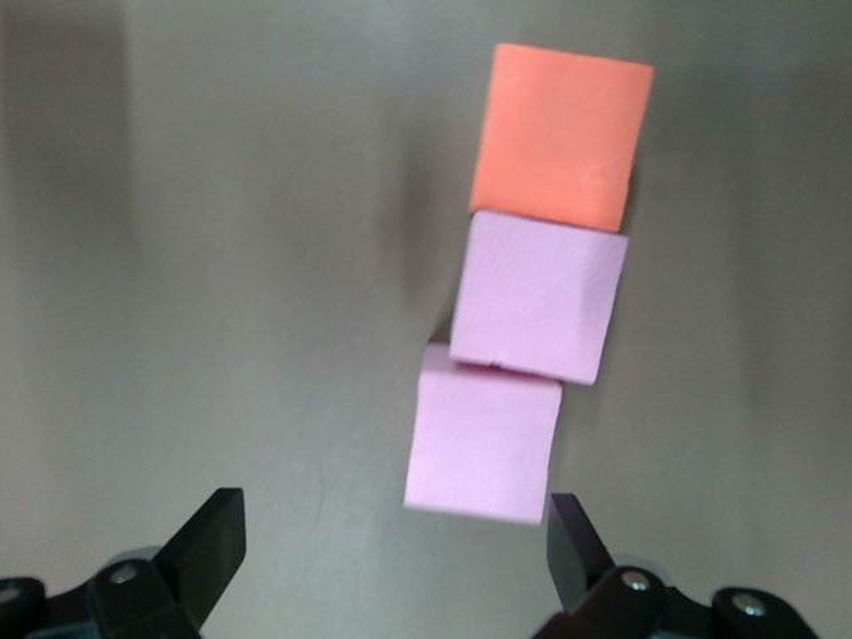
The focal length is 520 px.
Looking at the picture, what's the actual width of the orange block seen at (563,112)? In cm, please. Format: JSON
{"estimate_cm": 5.7}

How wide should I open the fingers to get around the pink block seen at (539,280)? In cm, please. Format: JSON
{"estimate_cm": 5.9}

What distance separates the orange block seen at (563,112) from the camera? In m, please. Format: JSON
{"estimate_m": 0.192}

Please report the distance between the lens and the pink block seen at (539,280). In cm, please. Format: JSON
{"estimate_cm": 19.9}

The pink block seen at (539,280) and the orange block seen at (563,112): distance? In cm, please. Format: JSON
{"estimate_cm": 6.3}

